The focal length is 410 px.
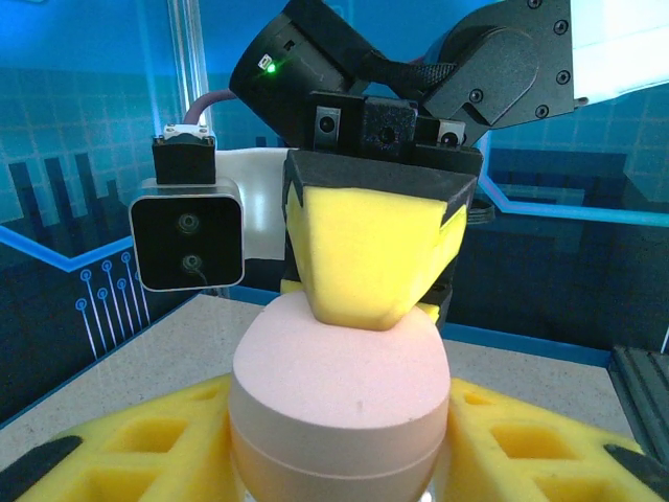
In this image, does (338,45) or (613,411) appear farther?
(613,411)

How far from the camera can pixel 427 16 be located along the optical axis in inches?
22.37

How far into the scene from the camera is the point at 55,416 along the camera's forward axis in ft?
1.64

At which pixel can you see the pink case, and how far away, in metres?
(335, 397), 0.061 metres

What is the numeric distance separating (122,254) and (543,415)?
27.32 inches

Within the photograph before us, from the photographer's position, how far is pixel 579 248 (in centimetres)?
59.8

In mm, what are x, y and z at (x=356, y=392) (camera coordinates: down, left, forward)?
(22, -3, 62)

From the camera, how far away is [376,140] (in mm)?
144

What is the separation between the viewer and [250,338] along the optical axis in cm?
7.5

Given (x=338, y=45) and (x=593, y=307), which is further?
(x=593, y=307)

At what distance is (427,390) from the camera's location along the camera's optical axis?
0.06 metres

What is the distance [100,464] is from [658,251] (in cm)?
70.1

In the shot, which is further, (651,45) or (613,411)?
(613,411)

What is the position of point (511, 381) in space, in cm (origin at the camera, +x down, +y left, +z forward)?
(17.9, -24.2, 55.3)

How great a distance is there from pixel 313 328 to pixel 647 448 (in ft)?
1.80

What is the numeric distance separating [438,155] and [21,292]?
0.58 meters

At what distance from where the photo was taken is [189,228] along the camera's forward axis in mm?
156

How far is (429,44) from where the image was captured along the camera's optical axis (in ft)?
1.90
